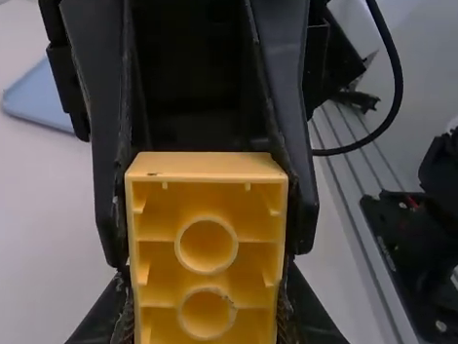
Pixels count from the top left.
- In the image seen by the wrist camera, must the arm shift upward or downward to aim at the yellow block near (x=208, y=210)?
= up
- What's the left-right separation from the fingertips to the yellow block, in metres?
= right: 0.004
